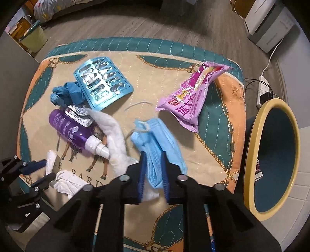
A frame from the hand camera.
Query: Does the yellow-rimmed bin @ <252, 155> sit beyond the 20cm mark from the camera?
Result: No.
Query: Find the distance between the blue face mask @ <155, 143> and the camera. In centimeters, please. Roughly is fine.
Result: About 14cm.
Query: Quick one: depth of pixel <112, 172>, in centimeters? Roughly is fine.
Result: About 15cm.
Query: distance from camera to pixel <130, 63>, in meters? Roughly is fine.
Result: About 0.17m.
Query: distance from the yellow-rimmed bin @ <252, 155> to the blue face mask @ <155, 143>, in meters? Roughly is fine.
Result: About 0.14m.
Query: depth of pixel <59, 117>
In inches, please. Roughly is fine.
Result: About 5in.
